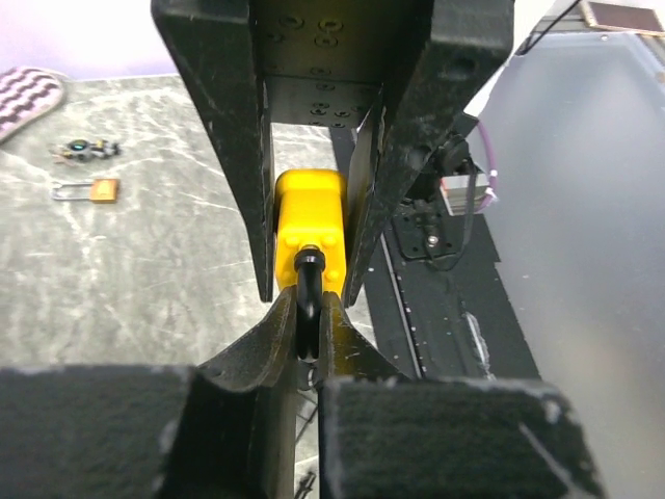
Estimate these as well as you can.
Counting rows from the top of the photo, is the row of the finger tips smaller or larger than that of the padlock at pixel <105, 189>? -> The row number is larger for the finger tips.
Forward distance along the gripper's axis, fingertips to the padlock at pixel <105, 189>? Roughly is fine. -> Around 27cm to go.
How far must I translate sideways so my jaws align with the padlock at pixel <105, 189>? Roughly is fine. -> My estimate is 26cm left.
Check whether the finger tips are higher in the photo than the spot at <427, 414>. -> Yes.
